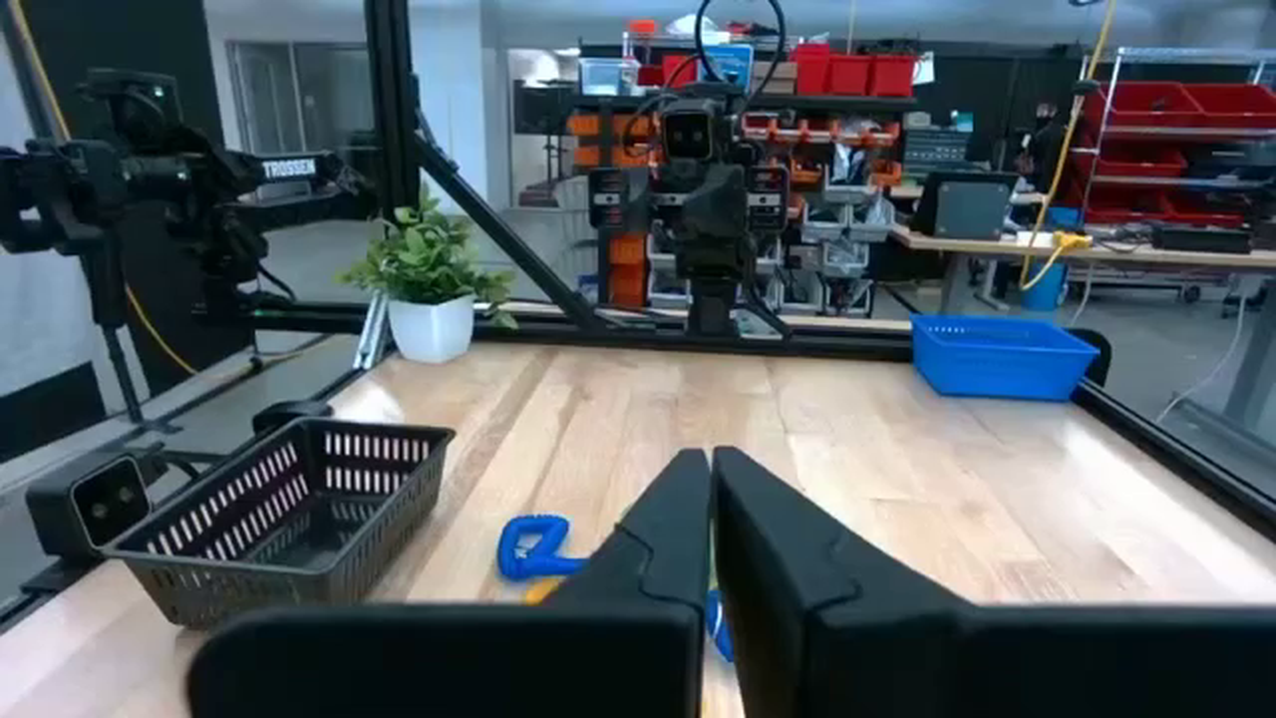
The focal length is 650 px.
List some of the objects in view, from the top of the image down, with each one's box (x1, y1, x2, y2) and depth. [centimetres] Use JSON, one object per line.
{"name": "red plastic bin", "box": [790, 44, 831, 96], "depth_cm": 215.5}
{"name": "red plastic bin", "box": [869, 56, 917, 98], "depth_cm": 217.4}
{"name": "red plastic bin", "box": [827, 56, 873, 96], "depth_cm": 217.5}
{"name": "red plastic bin", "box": [1085, 82, 1204, 132], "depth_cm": 372.0}
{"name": "red plastic bin", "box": [1184, 84, 1276, 128], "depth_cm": 372.0}
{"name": "red plastic bin", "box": [1071, 136, 1188, 178], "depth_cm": 375.4}
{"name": "red plastic bin", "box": [1063, 183, 1174, 225], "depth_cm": 377.4}
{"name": "potted green plant", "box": [337, 187, 514, 363], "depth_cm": 64.7}
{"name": "blue plastic basket", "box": [911, 315, 1099, 401], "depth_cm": 62.4}
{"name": "black plastic basket", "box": [106, 419, 455, 628], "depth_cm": 42.0}
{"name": "blue plastic clamp", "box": [496, 515, 586, 580], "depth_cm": 36.9}

